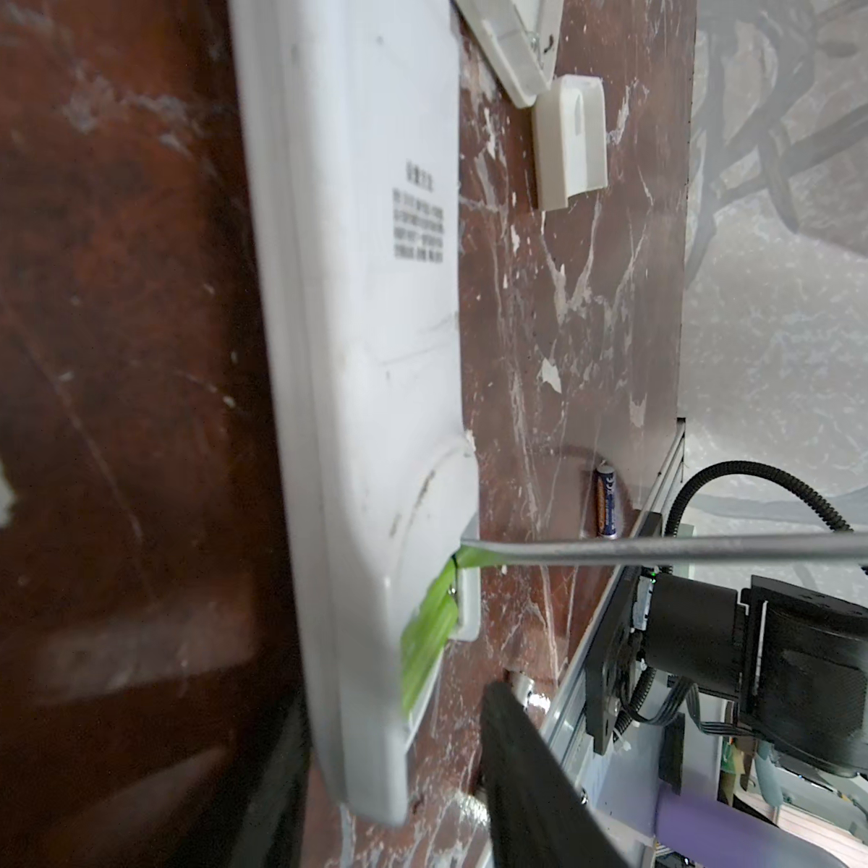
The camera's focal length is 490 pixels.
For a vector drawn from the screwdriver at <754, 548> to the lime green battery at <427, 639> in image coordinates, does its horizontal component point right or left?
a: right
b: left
b

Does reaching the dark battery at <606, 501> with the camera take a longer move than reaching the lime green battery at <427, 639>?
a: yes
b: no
a

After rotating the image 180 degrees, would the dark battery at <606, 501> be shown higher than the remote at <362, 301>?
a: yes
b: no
a

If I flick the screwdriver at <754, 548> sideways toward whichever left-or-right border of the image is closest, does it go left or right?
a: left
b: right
b

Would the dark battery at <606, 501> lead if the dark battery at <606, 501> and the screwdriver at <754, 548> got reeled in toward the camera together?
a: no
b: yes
a

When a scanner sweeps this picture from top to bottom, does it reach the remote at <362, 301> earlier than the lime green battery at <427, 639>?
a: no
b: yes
b

